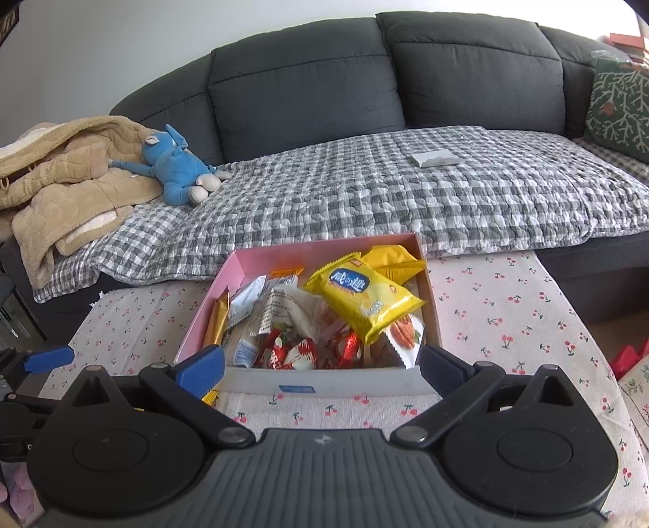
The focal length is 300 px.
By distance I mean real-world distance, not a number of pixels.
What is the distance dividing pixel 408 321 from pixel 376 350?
1.45 inches

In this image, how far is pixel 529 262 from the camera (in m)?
0.342

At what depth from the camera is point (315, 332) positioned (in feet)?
0.925

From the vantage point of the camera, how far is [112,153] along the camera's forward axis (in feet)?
2.597

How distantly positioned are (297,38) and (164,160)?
55.6 cm

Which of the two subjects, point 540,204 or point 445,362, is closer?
point 445,362

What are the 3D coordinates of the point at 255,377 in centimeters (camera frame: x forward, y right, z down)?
(25.3, -5.9, 9.0)

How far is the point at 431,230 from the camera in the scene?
0.379 metres

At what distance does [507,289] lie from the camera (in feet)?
1.026

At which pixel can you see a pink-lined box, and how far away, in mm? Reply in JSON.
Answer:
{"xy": [325, 384], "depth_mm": 243}

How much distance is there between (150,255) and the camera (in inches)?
21.29

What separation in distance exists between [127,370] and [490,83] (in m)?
1.055

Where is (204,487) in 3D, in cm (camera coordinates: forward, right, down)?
(4.0, -2.0, 3.6)

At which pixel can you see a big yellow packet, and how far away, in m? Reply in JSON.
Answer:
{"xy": [363, 299], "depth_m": 0.233}

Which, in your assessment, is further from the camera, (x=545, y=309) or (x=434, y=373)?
(x=545, y=309)

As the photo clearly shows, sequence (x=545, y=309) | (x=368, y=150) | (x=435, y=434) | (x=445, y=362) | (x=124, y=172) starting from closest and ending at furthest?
(x=435, y=434)
(x=445, y=362)
(x=545, y=309)
(x=368, y=150)
(x=124, y=172)

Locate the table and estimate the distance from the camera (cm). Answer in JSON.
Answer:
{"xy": [561, 345], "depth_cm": 23.2}

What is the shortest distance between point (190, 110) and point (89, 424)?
3.431 ft

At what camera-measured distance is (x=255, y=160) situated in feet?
2.541

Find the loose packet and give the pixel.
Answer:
(209, 396)

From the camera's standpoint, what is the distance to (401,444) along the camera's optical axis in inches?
2.12
